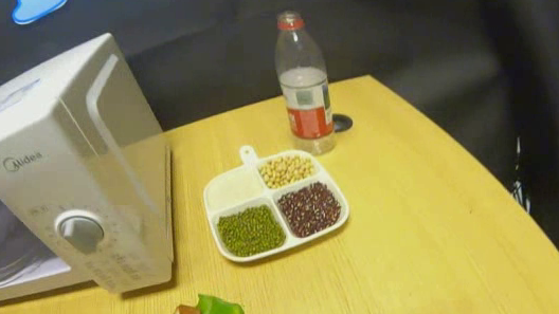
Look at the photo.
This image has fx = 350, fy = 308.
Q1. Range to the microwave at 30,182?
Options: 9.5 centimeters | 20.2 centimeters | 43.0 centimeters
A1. 20.2 centimeters

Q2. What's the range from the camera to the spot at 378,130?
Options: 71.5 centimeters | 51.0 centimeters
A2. 51.0 centimeters

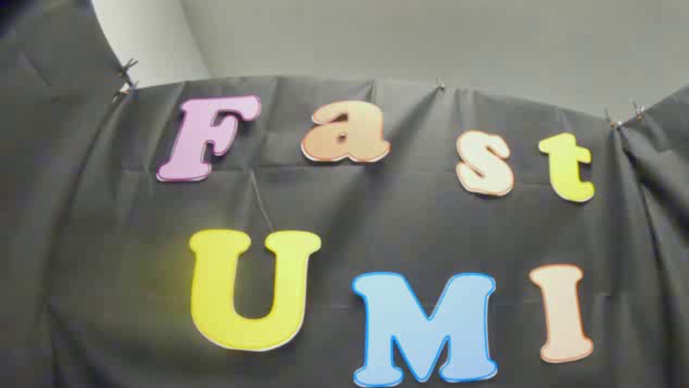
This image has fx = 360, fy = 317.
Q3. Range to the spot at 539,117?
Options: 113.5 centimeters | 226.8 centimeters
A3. 113.5 centimeters

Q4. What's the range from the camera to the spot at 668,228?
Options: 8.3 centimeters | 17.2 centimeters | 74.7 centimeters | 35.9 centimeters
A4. 74.7 centimeters

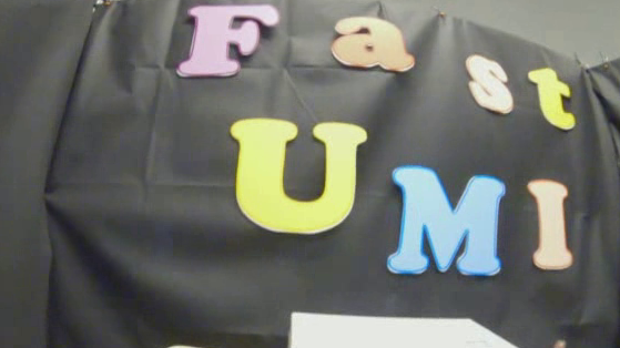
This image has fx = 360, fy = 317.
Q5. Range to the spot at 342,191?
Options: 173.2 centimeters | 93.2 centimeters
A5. 93.2 centimeters

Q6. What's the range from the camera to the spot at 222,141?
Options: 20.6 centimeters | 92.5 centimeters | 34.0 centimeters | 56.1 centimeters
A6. 92.5 centimeters

